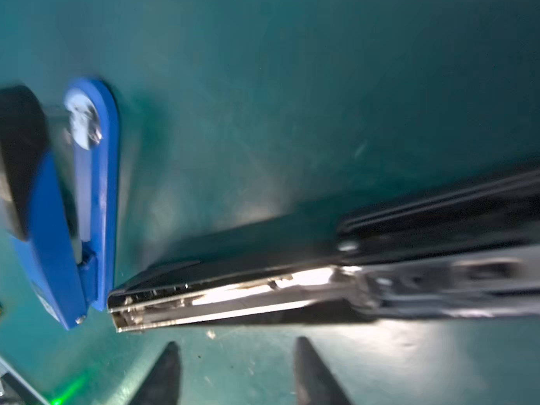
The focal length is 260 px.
**Question:** The blue stapler, length end to end?
**Answer:** about 12.5 cm

**Question:** Say the depth of the blue stapler.
**Answer:** about 13.5 cm

